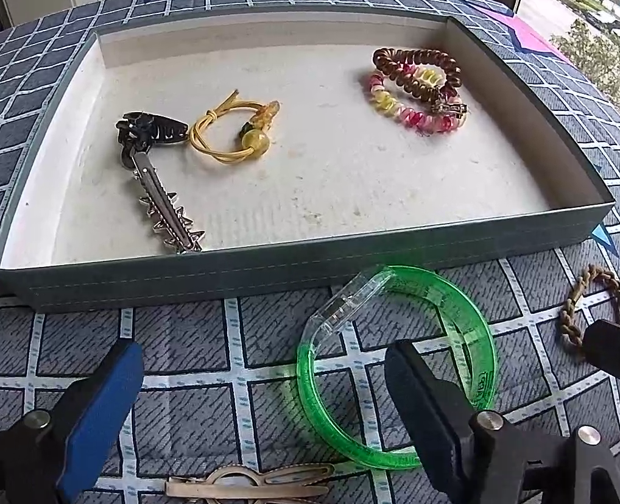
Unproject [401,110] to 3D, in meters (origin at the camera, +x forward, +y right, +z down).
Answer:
(0.207, 0.055, -0.082)

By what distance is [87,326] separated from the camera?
130 mm

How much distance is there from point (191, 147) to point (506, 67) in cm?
21.9

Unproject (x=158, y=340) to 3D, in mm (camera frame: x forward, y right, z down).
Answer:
(131, -57, 34)

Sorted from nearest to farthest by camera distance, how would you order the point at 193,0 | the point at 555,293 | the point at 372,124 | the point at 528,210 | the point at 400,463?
the point at 400,463 < the point at 555,293 < the point at 528,210 < the point at 372,124 < the point at 193,0

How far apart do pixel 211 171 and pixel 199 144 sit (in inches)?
0.78

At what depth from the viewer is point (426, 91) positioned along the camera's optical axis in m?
0.219

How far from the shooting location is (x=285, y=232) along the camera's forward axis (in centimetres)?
16.0

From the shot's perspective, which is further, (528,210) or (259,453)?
(528,210)

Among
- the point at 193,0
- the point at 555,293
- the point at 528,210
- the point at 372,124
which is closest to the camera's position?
the point at 555,293

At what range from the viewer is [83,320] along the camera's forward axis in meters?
0.132

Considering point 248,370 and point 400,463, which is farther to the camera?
point 248,370

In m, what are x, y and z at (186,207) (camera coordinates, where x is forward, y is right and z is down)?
(0.163, -0.055, -0.020)

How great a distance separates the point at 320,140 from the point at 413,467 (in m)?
0.160

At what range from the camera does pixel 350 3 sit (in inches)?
13.22

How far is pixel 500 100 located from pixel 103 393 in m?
0.278

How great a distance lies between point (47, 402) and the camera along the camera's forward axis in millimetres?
110

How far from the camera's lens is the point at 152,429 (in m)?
0.112

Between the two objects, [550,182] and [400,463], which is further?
[550,182]

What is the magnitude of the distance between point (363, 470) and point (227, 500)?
0.047 meters

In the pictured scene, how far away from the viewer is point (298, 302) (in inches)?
5.77

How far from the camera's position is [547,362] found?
139mm

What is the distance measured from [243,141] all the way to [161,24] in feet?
0.452
